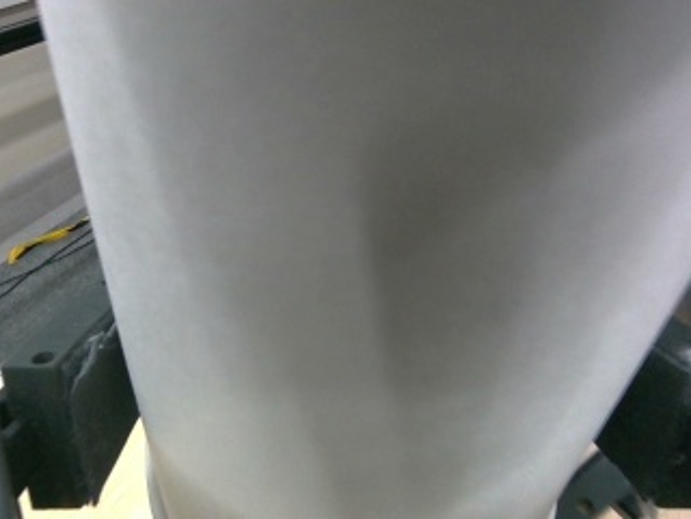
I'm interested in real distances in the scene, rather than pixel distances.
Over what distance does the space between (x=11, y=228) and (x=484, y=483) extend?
5.990ft

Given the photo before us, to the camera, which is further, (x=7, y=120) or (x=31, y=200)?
(x=31, y=200)

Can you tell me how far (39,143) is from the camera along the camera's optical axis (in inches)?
55.90

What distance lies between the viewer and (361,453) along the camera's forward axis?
58 millimetres

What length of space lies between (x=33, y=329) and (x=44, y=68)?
78.8cm

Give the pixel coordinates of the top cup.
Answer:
(385, 260)

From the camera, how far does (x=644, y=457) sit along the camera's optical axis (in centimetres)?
7.5

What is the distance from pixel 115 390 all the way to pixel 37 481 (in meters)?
0.02

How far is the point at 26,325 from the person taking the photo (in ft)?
3.99

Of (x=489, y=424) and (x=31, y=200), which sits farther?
(x=31, y=200)

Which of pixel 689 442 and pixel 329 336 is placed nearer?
pixel 329 336

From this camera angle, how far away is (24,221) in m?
1.51

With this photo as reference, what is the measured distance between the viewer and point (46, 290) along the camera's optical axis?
131.1 cm

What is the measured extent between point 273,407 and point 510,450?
31 mm

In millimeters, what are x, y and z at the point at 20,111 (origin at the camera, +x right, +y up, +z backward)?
(-976, 446, -1307)

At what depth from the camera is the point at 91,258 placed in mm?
1426

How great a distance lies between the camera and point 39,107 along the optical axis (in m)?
1.36

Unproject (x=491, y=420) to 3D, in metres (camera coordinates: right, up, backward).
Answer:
(0.017, -0.019, -0.058)
